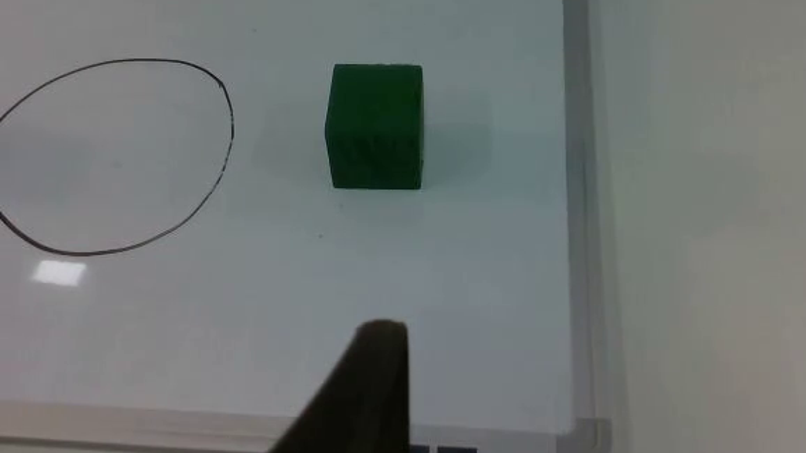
With zero at the image's left edge, would a horizontal ruler reading at the circle exceed one at the green cube seen at column 374, row 128?
A) yes
B) no
B) no
Which image half, left or right, should the arm drop a lid in so it shares a side with the circle?
A) right
B) left
B) left
